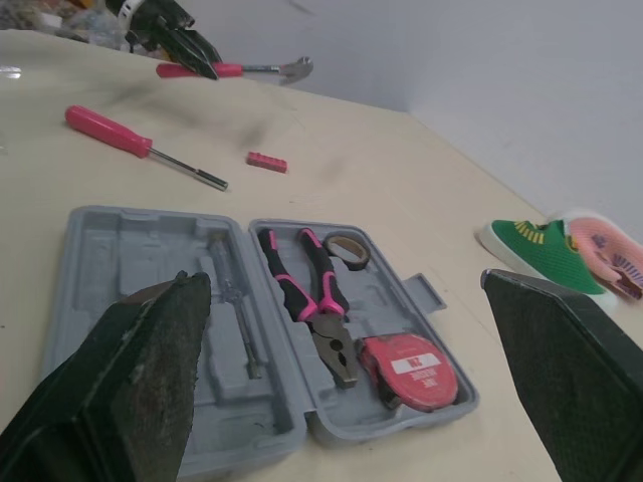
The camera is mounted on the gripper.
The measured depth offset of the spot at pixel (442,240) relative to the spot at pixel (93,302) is 24.7 cm.
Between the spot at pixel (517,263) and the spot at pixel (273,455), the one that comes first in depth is the spot at pixel (273,455).
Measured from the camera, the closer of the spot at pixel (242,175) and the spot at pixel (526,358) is the spot at pixel (526,358).
